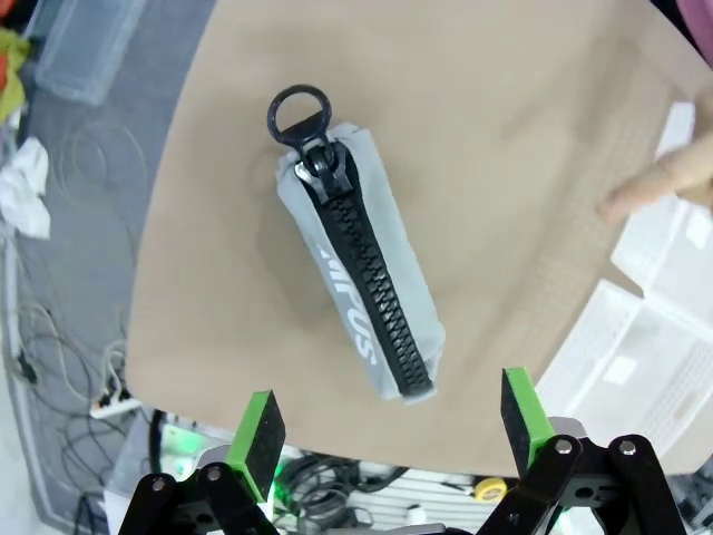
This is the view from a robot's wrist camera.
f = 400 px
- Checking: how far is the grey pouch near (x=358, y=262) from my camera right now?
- Its depth is about 24.2 cm.
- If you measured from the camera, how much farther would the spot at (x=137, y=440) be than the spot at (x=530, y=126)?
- Roughly 86.2 cm.
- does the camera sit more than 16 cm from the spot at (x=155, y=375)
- yep
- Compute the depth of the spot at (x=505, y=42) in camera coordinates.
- 28.1 cm or so.
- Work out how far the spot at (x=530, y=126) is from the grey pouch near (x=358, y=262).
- 20.4 cm
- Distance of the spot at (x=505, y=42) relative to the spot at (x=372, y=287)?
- Approximately 23.1 cm.
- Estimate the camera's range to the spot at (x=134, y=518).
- About 7.5 cm.
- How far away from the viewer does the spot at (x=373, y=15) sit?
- Maybe 26.6 cm.
